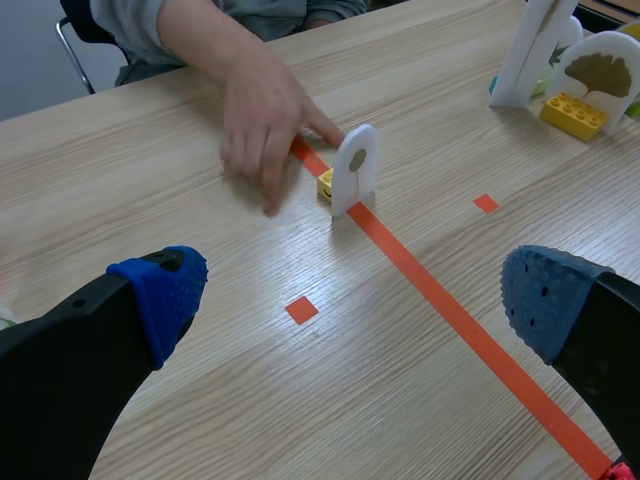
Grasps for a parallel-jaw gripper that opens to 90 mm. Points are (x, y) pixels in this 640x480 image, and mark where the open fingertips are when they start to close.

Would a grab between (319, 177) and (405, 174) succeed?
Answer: No

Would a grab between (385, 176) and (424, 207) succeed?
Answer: No

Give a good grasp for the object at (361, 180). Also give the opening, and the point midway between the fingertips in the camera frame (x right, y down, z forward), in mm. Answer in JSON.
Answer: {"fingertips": [[324, 164], [389, 155]], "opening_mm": 58, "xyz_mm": [29, -75, 334]}

